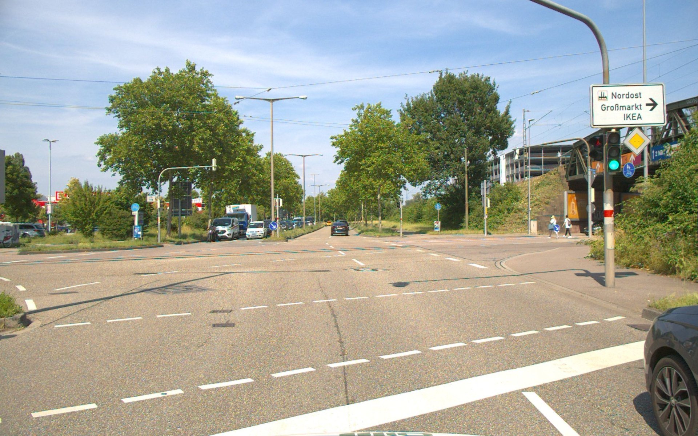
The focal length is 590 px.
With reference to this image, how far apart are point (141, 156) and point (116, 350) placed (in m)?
40.6

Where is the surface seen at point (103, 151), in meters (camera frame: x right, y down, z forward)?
(-19.59, -4.69, 45.77)

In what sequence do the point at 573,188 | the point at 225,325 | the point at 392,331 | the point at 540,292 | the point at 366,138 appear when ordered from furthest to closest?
1. the point at 573,188
2. the point at 366,138
3. the point at 540,292
4. the point at 225,325
5. the point at 392,331

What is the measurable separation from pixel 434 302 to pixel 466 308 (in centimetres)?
72

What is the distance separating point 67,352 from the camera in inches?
256

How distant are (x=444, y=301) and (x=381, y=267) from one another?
284 inches

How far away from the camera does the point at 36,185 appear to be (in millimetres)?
52503

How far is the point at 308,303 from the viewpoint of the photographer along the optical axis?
10.2 m

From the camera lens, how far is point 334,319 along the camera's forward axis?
8615 millimetres

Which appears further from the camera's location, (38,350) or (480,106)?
(480,106)

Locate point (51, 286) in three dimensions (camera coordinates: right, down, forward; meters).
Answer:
(-6.72, 1.52, 13.01)

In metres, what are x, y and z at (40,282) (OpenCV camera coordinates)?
(-7.45, 1.55, 13.93)

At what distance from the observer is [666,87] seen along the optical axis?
40.0ft

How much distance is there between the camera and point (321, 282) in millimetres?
13457

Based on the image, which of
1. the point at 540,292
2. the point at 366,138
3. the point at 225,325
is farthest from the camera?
the point at 366,138

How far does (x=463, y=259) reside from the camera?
20920mm

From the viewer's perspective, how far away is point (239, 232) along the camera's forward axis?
55.4 m

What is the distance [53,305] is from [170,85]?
38022 millimetres

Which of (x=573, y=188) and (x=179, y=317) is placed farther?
(x=573, y=188)

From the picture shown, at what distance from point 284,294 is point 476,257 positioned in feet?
39.7

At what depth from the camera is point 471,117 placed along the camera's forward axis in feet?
209

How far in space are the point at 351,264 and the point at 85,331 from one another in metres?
11.3

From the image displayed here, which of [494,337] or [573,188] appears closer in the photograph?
[494,337]
